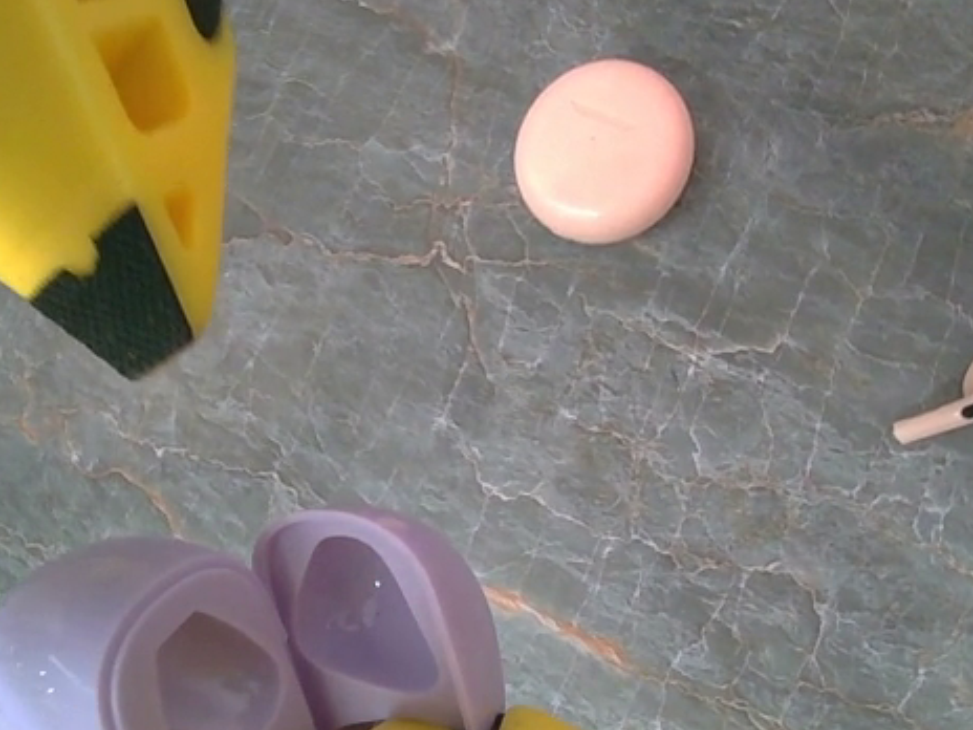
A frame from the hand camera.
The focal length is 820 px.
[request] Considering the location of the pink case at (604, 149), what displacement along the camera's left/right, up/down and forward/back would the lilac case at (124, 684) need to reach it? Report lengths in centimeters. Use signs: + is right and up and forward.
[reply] 6.1, 9.8, 15.1
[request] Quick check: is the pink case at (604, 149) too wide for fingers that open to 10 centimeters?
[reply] No.
